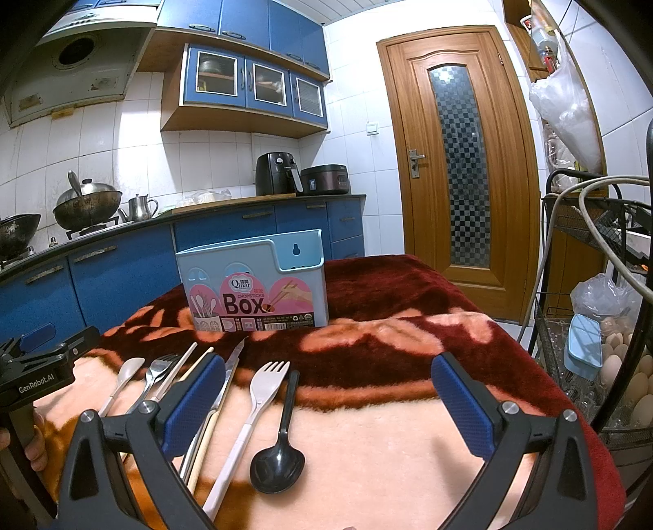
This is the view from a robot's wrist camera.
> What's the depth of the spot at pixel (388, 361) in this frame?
~20.3 centimetres
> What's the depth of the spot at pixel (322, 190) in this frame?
~147.2 centimetres
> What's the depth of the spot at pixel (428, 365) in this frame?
~18.8 centimetres
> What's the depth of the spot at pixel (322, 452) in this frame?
~12.3 centimetres
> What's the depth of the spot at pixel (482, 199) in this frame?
~117.5 centimetres
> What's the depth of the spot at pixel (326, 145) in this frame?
~163.5 centimetres
